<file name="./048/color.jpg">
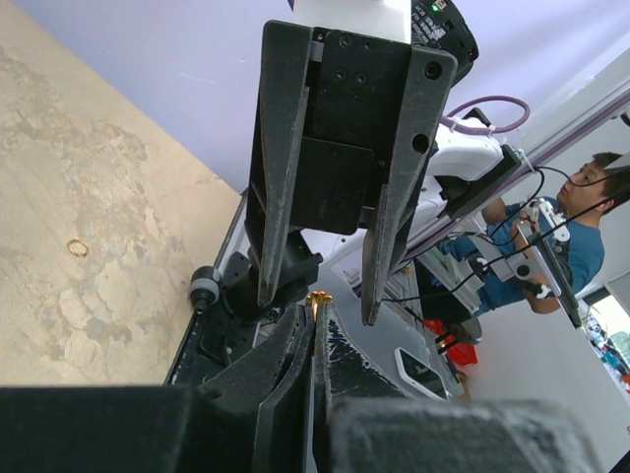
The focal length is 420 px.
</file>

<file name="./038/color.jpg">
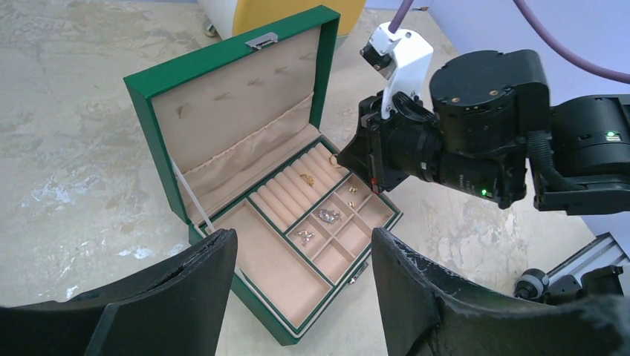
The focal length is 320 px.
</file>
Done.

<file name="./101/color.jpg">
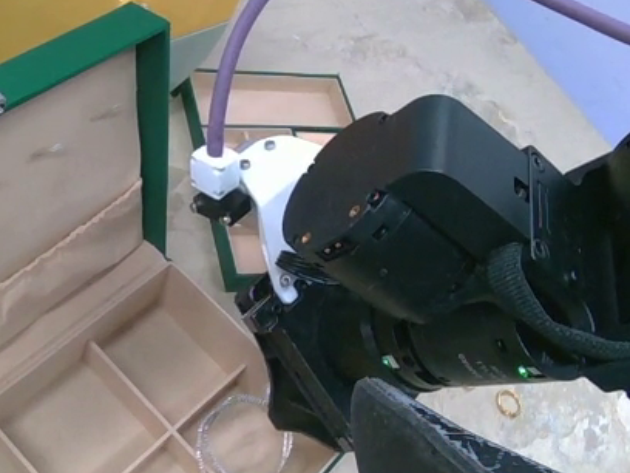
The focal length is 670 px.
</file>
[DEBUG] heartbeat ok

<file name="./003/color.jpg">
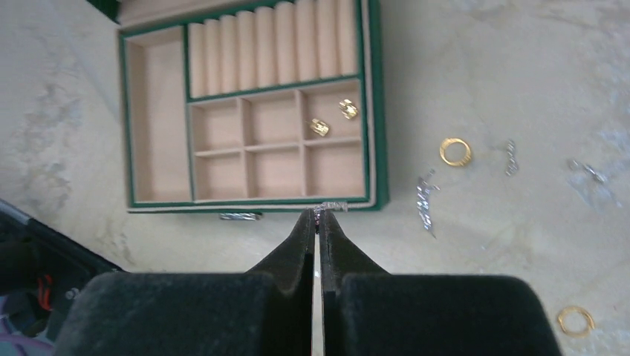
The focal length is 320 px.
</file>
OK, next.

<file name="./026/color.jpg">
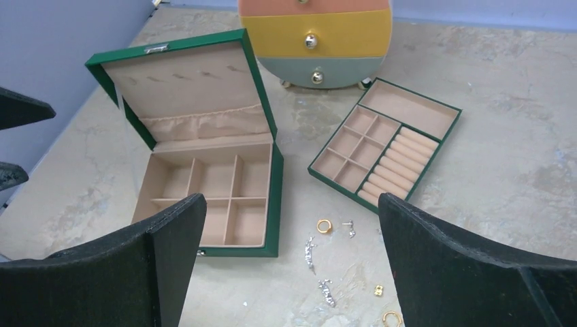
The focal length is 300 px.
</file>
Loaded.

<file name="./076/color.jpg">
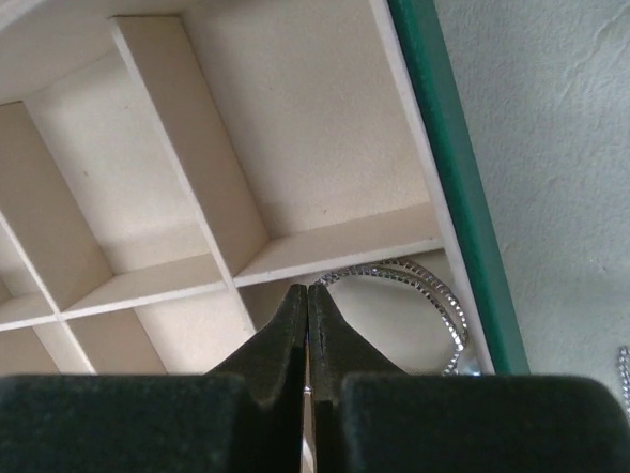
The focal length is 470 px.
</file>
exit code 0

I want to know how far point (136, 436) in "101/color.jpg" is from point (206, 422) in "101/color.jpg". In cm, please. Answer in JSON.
{"value_cm": 4.9}
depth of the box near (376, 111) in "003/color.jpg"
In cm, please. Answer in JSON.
{"value_cm": 22.6}
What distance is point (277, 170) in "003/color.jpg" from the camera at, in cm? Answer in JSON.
{"value_cm": 26.1}
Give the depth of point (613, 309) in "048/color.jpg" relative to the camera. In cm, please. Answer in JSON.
{"value_cm": 250.4}
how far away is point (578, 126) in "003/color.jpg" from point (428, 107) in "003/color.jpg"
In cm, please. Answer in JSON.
{"value_cm": 10.7}
